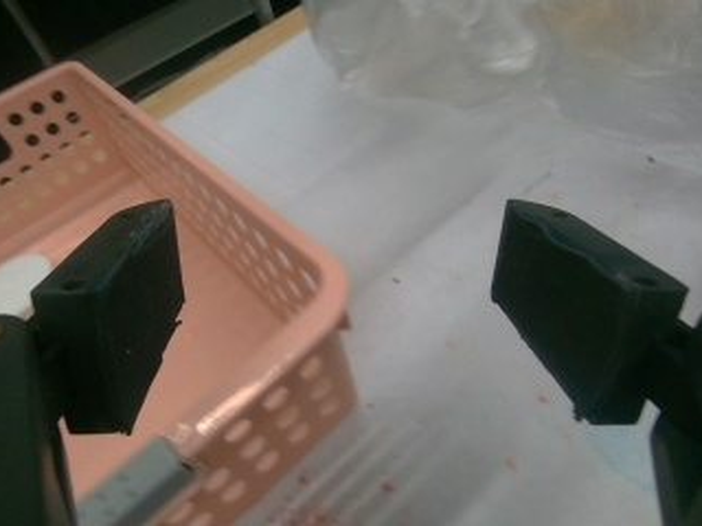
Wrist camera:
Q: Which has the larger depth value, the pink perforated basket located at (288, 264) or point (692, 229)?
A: Of the pink perforated basket located at (288, 264) and point (692, 229), the one farther from the camera is point (692, 229).
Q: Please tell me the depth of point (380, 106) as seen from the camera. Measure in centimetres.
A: In camera coordinates, point (380, 106) has a depth of 34.2 cm.
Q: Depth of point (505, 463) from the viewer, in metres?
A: The estimated depth of point (505, 463) from the camera is 0.176 m.
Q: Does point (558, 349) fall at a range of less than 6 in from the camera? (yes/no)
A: Yes.
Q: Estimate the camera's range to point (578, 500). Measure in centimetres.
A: From where the picture was taken, point (578, 500) is about 16.4 cm away.
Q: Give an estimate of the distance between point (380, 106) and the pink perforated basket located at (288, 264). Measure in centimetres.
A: The segment joining point (380, 106) and the pink perforated basket located at (288, 264) has a length of 21.2 cm.
